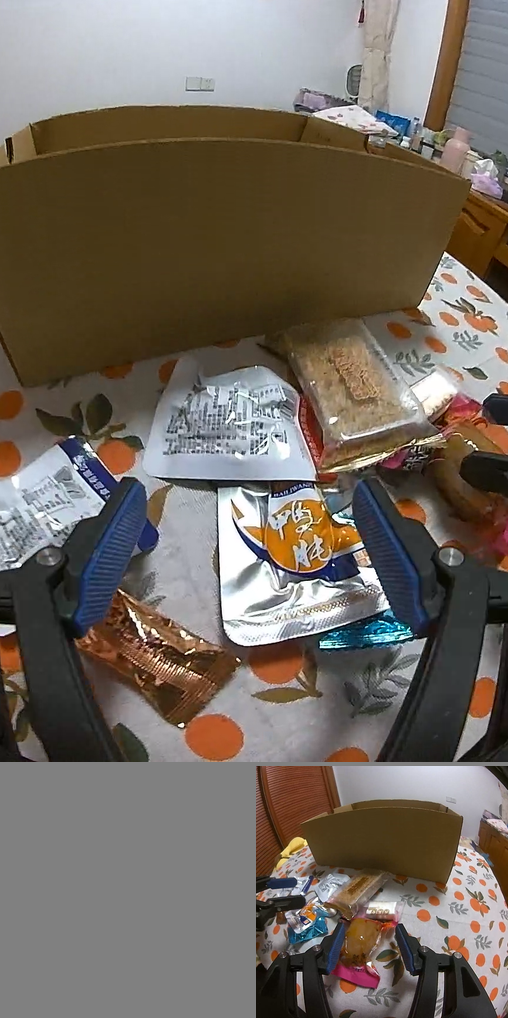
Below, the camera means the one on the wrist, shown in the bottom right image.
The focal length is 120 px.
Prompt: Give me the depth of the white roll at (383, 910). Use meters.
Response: ~0.145m

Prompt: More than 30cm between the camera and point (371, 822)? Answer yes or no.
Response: No

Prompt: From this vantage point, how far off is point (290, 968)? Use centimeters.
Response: ~4.9cm

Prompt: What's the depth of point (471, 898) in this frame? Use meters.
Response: ~0.167m

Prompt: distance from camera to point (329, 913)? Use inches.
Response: ~6.3in

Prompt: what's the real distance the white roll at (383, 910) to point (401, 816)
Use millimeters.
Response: ~125mm

